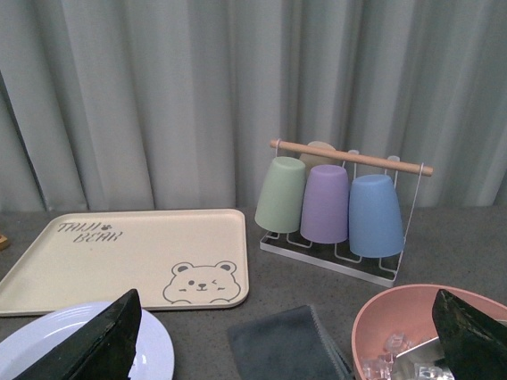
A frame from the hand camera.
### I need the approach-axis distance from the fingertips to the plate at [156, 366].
around 18.2 centimetres

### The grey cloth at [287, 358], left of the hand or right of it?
right

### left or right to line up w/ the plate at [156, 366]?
left

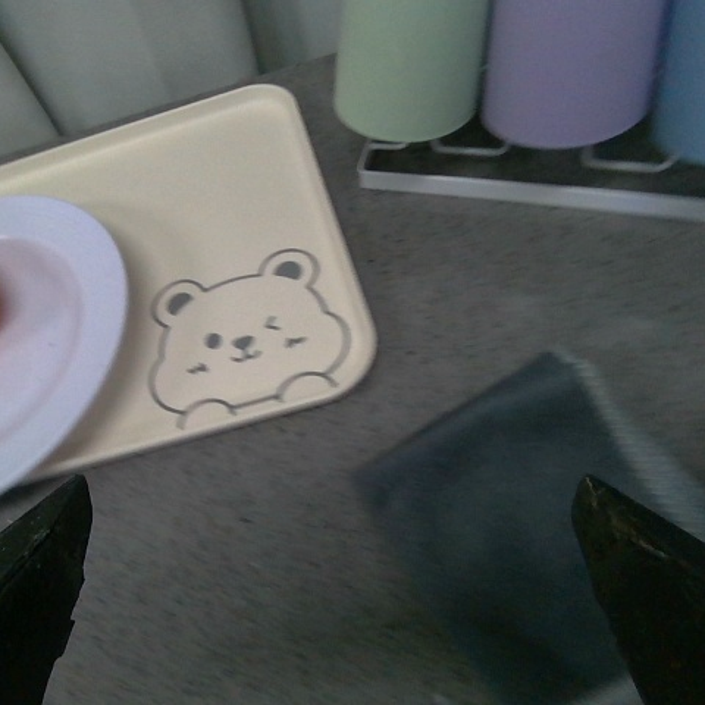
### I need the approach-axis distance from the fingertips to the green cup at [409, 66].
around 24.5 centimetres

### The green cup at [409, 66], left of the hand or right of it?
right

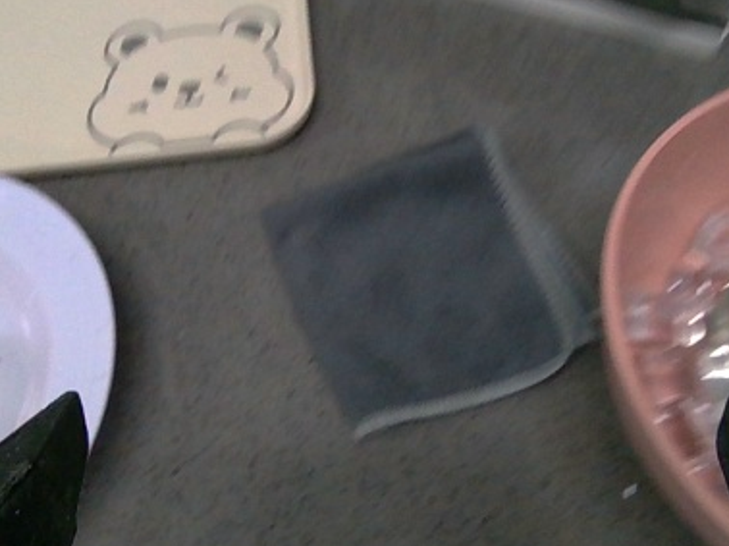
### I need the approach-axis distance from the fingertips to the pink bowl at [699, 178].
around 19.1 centimetres

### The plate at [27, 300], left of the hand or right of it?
left

